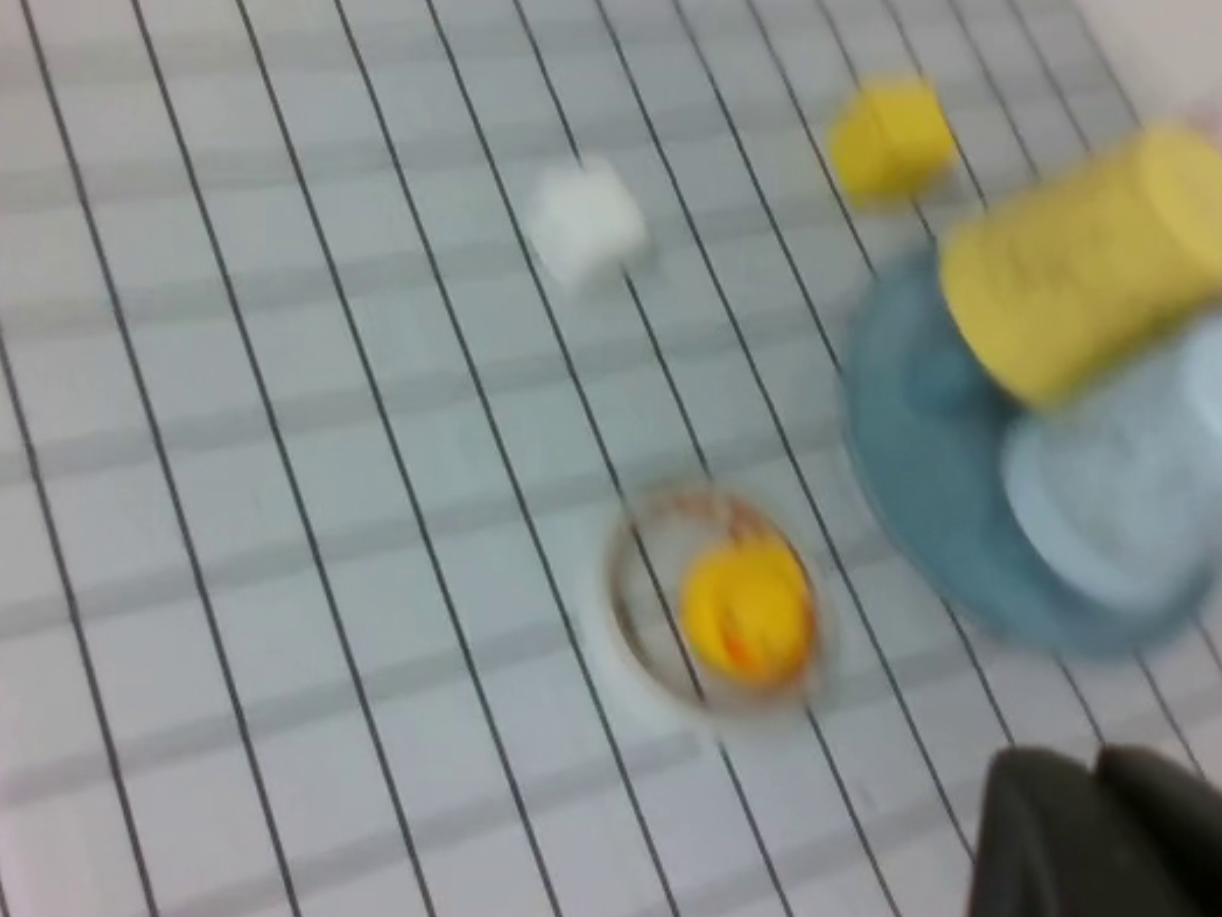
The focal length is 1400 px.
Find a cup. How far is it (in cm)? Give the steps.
Pixel: (1120, 481)
Endpoints: (1115, 368), (1220, 553)
Span in the image = √((1220 - 1115)² + (553 - 368)²) = 213 px
Physical span ≈ 6.4 cm
Distance = focal length × physical span / span in the image = 1400 × 6.4 / 213 = 42.1 cm
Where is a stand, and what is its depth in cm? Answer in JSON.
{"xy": [926, 465], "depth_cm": 51.4}
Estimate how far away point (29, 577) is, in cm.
39.4
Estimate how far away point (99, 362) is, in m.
0.42
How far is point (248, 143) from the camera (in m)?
0.47
